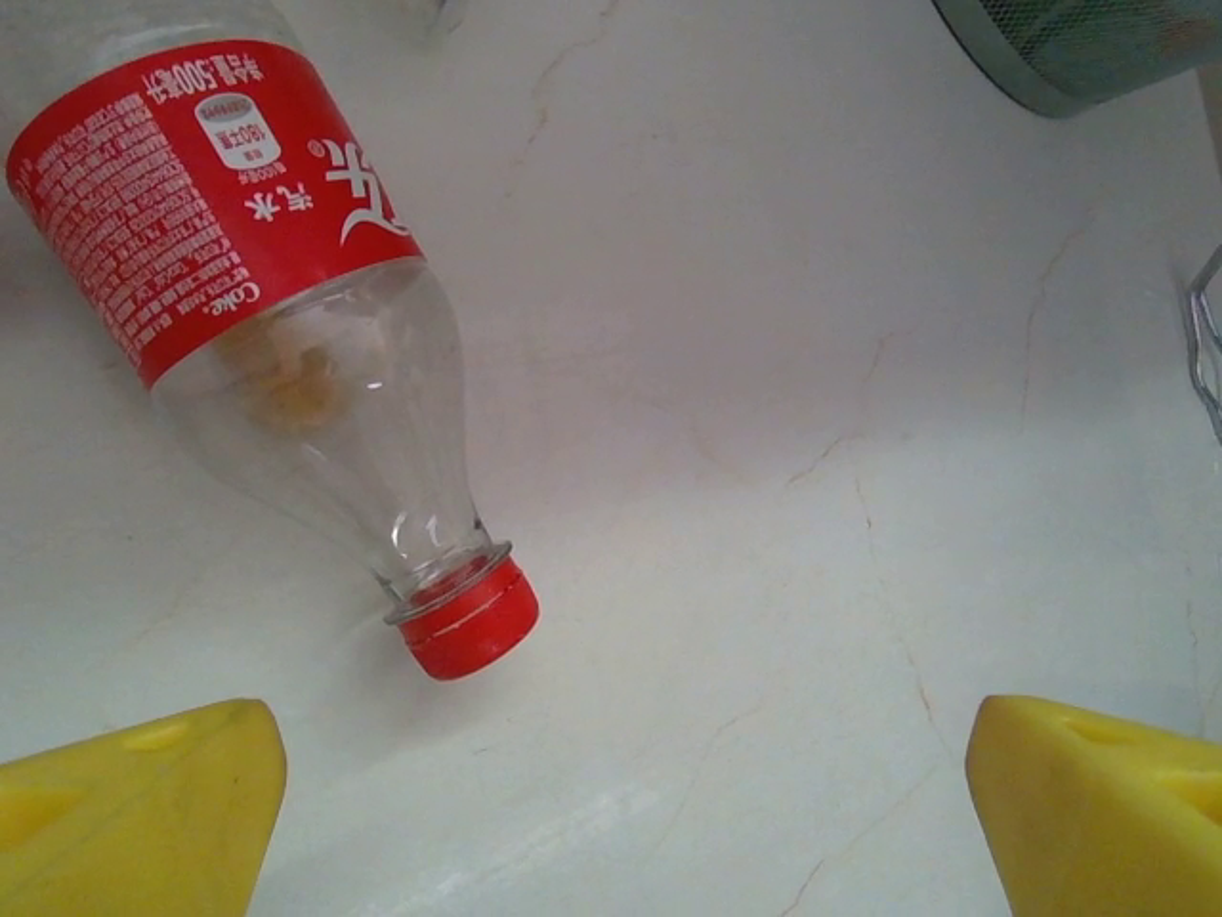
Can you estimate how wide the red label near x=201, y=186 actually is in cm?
5.7
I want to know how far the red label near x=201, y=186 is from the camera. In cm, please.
12.6
